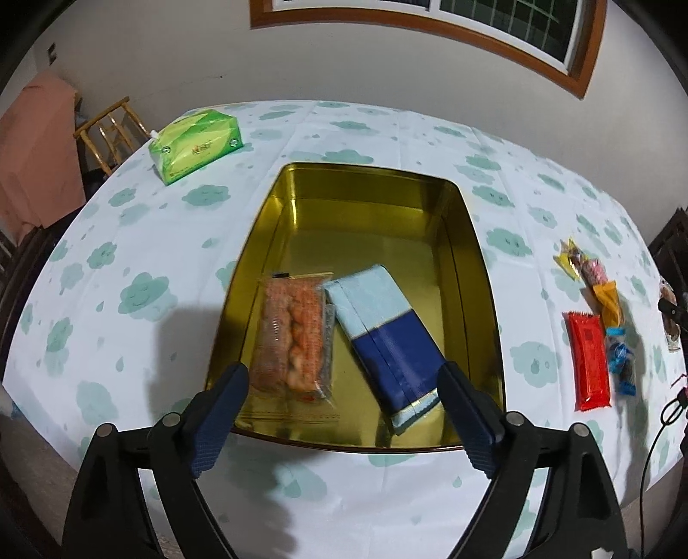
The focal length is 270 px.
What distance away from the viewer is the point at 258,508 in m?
0.129

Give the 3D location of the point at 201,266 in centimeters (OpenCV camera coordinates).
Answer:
(-13.6, -2.5, 22.9)

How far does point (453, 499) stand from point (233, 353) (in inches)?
7.46

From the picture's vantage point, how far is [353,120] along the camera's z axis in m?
0.413

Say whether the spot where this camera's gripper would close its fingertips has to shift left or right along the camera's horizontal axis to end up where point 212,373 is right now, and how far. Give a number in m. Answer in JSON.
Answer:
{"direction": "left", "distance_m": 0.074}

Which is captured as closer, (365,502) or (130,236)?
(365,502)

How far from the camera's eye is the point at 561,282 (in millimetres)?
241

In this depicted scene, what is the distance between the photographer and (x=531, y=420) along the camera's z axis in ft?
0.536

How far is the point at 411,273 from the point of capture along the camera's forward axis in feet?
0.775

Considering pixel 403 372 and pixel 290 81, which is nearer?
pixel 403 372

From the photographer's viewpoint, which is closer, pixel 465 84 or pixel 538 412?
pixel 538 412

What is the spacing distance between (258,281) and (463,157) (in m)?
0.381

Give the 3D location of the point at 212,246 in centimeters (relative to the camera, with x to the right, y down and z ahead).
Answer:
(-13.2, -4.7, 24.3)

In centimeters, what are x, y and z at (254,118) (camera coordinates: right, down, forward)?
(-17.3, -34.1, 41.8)

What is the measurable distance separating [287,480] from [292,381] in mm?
79

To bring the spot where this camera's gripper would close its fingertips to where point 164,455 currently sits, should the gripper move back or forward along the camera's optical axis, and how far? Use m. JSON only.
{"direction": "back", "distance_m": 0.080}

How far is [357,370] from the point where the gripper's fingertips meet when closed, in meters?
0.062

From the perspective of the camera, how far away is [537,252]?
0.263 meters

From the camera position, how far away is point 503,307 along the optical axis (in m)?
0.220

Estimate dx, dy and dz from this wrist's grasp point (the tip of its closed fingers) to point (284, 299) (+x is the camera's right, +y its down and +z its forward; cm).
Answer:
(-3.6, -3.1, 3.1)

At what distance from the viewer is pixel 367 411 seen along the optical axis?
6.77 inches

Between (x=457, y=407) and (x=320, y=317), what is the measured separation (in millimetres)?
96

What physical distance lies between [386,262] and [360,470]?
0.176 meters

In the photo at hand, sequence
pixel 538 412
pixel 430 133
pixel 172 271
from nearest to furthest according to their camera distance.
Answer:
1. pixel 538 412
2. pixel 172 271
3. pixel 430 133

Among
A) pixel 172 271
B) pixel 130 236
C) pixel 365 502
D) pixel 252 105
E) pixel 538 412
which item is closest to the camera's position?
pixel 365 502

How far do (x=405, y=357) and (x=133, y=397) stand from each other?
0.223m

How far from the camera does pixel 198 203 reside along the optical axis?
0.912 ft
